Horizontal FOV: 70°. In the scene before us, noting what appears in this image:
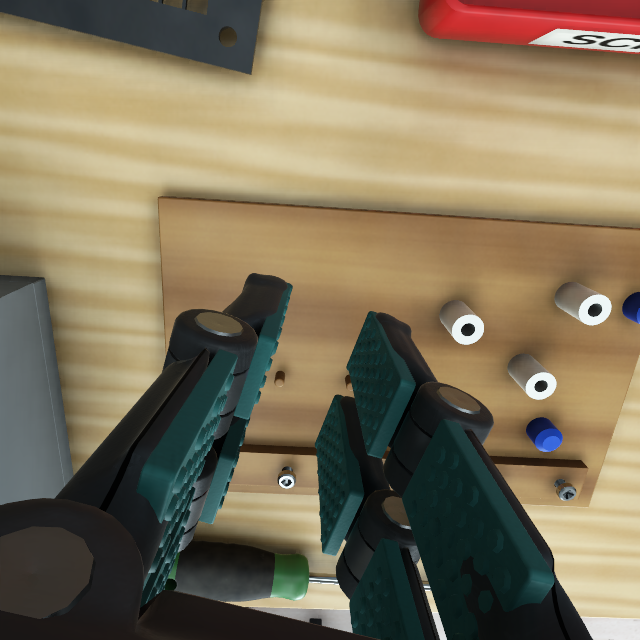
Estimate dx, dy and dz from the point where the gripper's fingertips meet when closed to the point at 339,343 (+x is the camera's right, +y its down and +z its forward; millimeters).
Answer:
(16, -8, 128)

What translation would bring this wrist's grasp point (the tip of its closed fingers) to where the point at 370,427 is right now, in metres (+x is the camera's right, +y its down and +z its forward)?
(0.016, 0.003, -0.023)

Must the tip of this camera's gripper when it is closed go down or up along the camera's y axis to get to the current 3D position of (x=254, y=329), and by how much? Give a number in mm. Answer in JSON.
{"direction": "up", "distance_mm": 19}

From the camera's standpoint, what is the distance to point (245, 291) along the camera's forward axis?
11.5cm

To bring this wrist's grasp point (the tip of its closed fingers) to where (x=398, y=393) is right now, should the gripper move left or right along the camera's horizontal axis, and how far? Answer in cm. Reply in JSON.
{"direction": "right", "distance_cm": 2.1}

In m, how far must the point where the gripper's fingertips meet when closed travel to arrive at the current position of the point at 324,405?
0.144

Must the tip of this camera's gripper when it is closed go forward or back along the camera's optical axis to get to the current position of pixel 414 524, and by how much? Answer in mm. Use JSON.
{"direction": "back", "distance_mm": 44}

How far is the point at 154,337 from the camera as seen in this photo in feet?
0.855

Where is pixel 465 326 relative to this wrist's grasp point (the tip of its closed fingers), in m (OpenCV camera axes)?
(0.081, -0.018, 0.112)

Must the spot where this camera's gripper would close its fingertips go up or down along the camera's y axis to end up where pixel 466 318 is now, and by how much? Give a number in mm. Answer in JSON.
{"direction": "up", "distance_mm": 22}

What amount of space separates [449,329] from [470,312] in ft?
0.044

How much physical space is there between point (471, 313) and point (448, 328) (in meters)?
0.014

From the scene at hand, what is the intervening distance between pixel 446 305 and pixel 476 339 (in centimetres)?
2.6

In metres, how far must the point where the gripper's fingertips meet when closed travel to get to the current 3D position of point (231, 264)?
0.129

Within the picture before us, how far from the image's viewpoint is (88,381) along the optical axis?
0.270m

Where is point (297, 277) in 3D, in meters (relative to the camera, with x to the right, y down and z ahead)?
(-0.012, -0.023, 0.242)

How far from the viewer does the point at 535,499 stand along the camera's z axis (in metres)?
0.295

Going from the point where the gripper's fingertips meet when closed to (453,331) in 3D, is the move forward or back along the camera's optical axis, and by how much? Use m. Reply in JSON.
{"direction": "forward", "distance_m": 0.101}

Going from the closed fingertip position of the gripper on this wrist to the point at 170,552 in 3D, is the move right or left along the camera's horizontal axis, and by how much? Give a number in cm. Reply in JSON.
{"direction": "left", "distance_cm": 2.0}

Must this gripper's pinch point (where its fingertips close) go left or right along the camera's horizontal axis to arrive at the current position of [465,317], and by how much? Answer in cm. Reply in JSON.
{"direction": "right", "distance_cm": 7.7}
